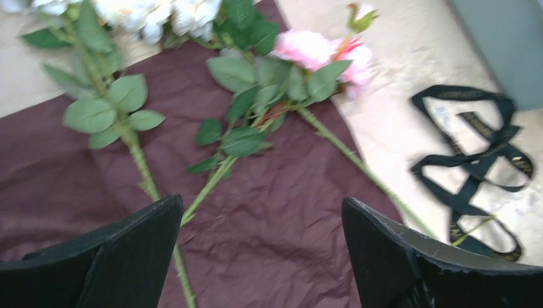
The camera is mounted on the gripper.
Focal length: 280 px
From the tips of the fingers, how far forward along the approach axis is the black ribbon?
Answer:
Roughly 17.4 cm.
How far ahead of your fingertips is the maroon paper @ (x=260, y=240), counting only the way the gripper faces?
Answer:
Roughly 5.2 cm.
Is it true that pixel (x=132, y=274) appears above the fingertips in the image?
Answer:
No.
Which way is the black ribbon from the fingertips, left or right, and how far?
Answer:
Right: 29.7 cm.
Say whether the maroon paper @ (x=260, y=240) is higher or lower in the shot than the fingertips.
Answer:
Lower.
